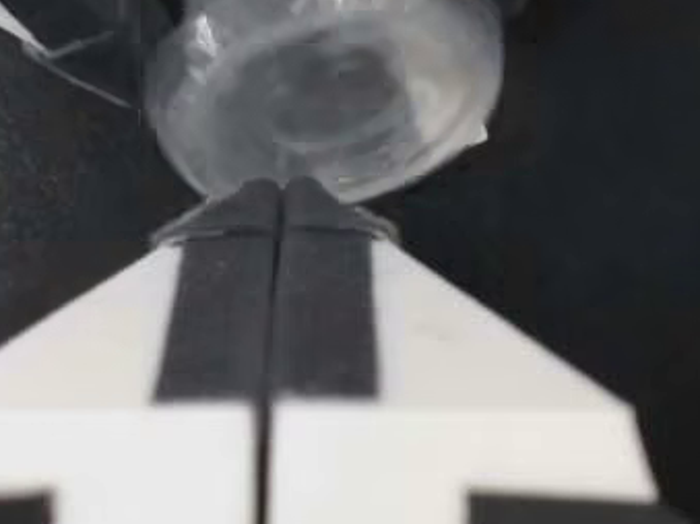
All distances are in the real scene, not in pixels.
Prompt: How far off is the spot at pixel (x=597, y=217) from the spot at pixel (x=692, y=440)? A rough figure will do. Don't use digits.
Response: three centimetres

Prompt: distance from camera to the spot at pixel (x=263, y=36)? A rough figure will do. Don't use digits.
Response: fifteen centimetres

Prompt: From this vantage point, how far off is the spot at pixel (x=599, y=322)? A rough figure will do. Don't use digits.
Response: eighteen centimetres

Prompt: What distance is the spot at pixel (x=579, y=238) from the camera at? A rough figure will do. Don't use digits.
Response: nineteen centimetres

